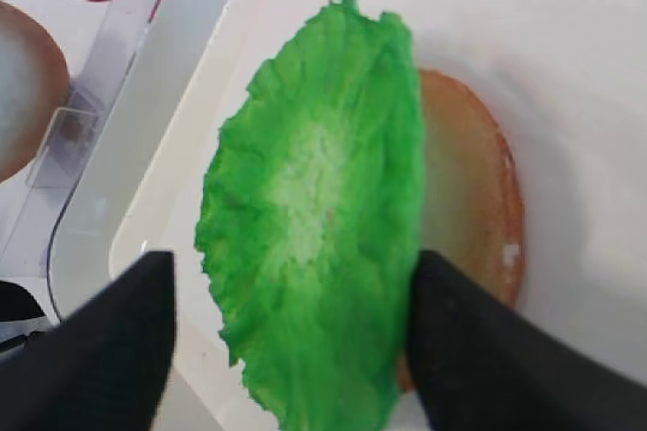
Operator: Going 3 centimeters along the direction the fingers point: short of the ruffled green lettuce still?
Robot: no
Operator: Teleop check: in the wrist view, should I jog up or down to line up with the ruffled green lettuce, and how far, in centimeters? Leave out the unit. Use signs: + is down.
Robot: -1.1
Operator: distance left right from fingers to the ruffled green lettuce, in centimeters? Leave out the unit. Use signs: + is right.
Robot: 0.7
